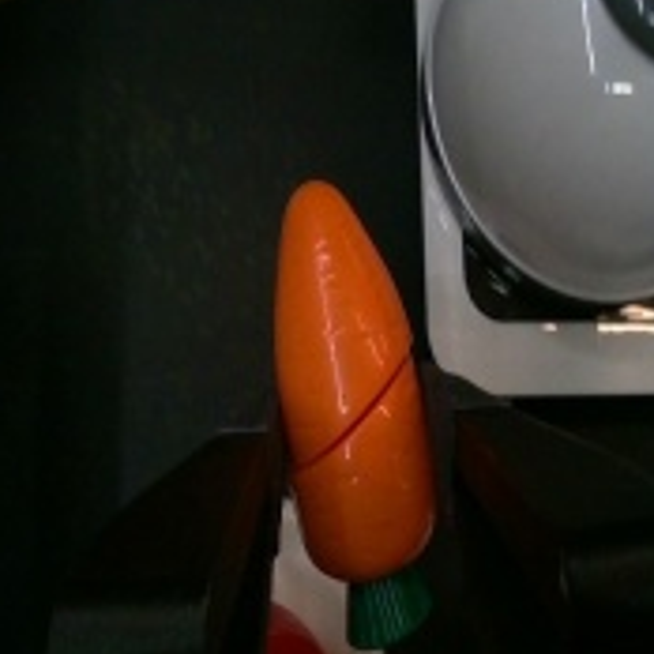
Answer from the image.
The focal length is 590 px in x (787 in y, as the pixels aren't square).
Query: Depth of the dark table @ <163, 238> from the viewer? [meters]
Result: 0.226m.
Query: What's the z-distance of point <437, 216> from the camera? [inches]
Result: 8.2in.
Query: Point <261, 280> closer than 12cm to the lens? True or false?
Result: False.
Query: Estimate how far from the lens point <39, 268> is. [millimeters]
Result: 223mm.
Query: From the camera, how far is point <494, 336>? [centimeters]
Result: 20.2cm.
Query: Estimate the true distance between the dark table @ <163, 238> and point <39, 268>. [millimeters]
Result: 47mm.
